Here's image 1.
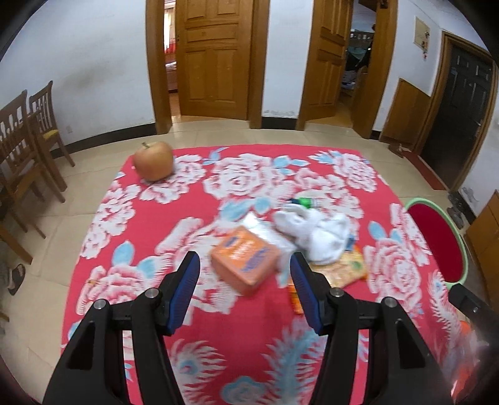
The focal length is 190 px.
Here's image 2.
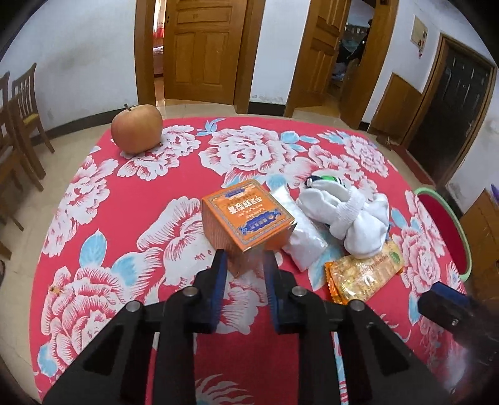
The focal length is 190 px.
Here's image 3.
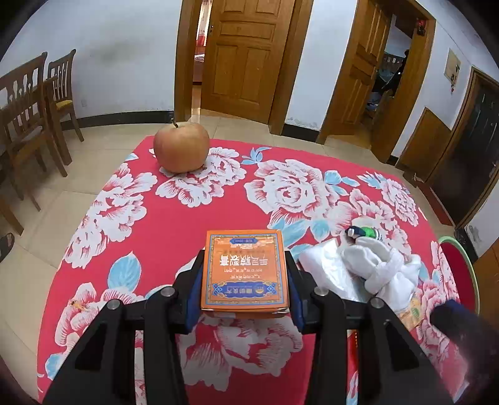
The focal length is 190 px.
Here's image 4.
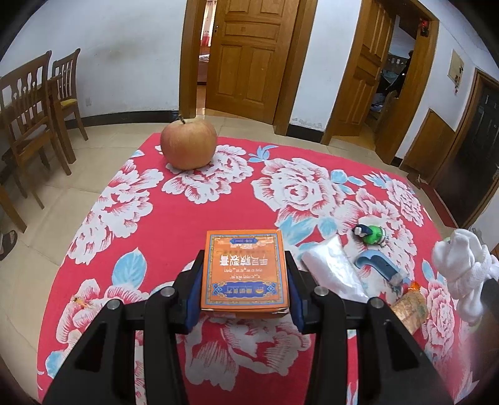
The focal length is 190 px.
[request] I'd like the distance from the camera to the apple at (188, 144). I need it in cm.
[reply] about 19.9 cm
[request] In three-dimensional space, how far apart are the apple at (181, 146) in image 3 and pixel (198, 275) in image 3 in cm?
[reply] about 15.6 cm
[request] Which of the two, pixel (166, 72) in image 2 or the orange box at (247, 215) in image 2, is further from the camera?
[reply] pixel (166, 72) in image 2
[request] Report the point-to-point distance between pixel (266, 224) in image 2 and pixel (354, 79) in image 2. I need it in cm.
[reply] about 244.1 cm
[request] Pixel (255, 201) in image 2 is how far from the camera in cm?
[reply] about 12.8 cm
